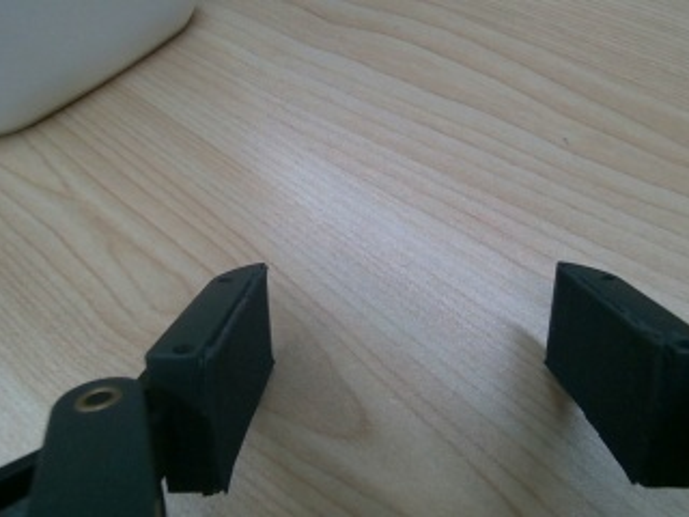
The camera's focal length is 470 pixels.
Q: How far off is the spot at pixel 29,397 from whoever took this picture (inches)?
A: 4.1 inches
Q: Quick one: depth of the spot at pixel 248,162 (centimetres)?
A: 13.8 centimetres
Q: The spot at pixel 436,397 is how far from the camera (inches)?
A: 4.0 inches
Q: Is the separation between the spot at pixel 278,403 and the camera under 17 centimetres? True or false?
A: True
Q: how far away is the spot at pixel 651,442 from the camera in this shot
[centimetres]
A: 6.3 centimetres
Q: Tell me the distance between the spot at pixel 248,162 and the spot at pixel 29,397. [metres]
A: 0.079 metres
